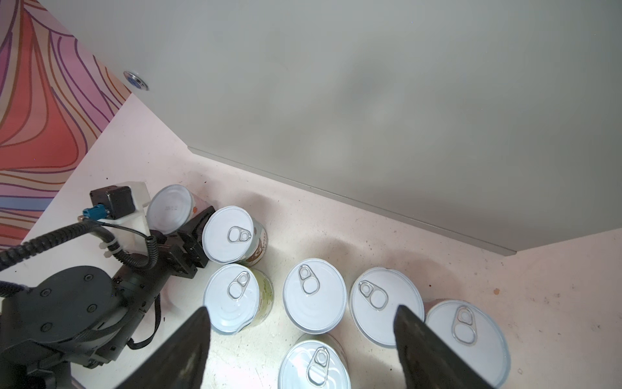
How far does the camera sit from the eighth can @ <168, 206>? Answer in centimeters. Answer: 32.4 cm
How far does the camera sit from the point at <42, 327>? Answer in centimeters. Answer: 17.1 cm
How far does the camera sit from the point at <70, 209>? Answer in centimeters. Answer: 44.4 cm
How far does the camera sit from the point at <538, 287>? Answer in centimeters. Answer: 26.6 cm
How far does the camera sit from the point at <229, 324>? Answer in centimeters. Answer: 25.5 cm
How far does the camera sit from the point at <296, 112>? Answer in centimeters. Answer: 20.5 cm
